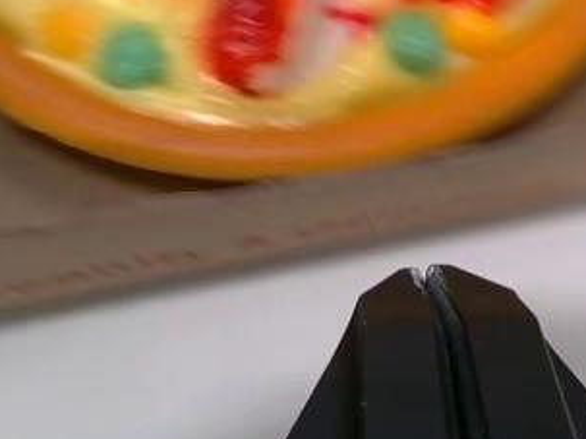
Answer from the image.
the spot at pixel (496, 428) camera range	6.3 centimeters
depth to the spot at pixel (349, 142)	13.1 centimeters
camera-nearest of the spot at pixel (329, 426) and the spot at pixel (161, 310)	the spot at pixel (329, 426)
